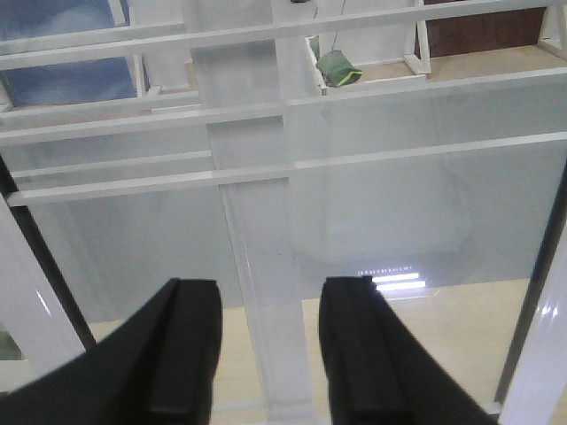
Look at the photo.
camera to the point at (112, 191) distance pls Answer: Somewhere near 467 mm.
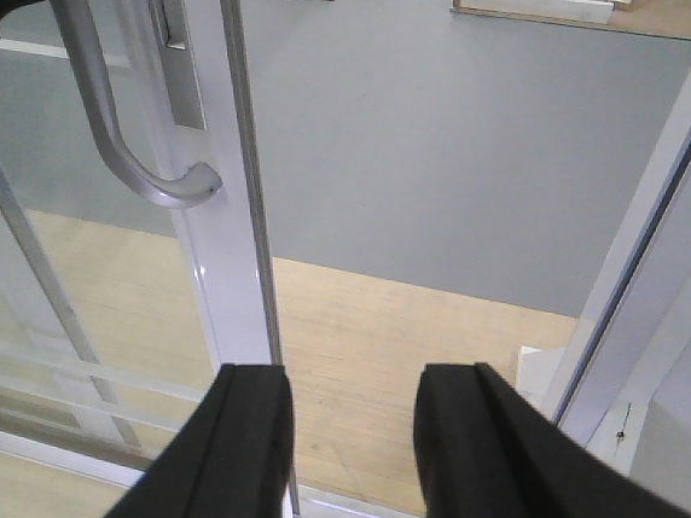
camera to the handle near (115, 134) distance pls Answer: Somewhere near 405 mm.
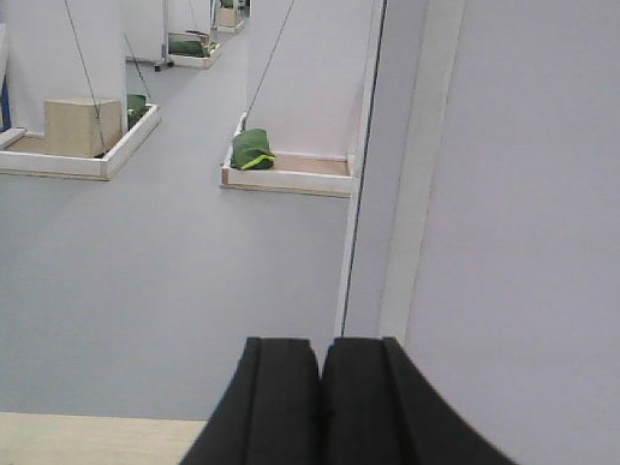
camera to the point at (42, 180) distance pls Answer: Somewhere near 2704 mm.
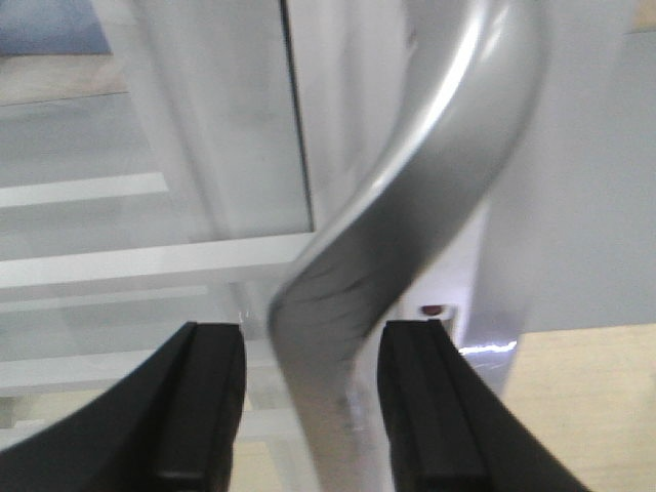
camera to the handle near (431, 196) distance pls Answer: Somewhere near 95 mm.
